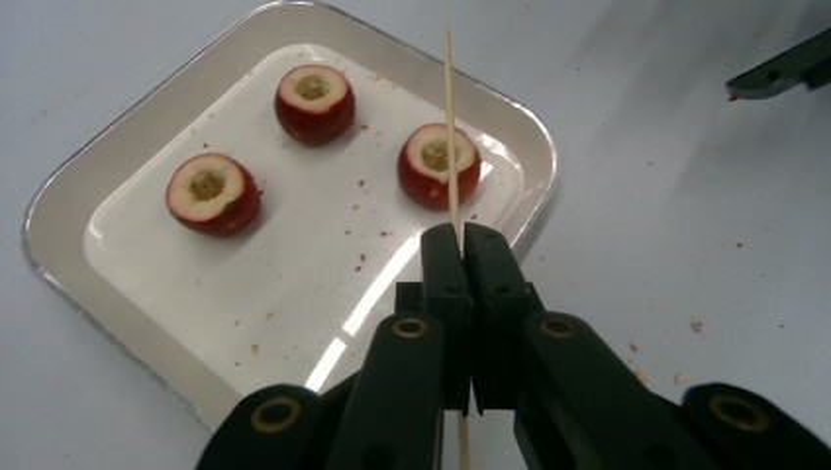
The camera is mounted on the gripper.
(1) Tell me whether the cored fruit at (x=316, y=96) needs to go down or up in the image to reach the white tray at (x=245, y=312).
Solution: down
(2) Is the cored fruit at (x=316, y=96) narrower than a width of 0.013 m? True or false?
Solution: false
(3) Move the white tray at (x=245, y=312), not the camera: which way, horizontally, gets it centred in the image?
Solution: right
